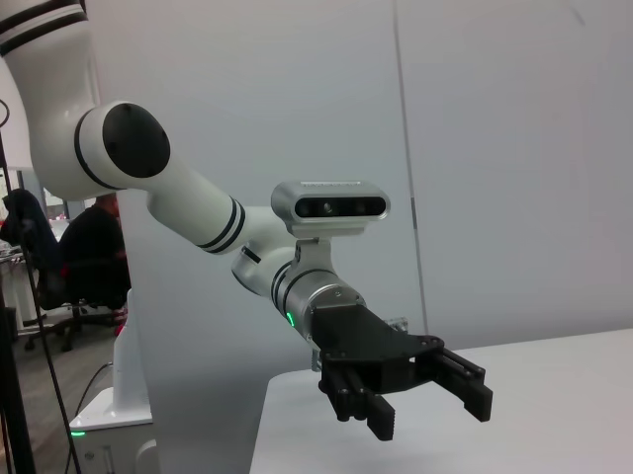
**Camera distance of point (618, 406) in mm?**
about 639 millimeters

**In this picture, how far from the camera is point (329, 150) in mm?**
about 843 millimeters

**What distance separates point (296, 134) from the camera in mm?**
about 838 millimeters

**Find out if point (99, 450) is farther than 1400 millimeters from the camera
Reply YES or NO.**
YES

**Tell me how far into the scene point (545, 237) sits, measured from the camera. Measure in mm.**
about 864 millimeters

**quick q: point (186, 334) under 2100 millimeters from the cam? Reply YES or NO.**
YES

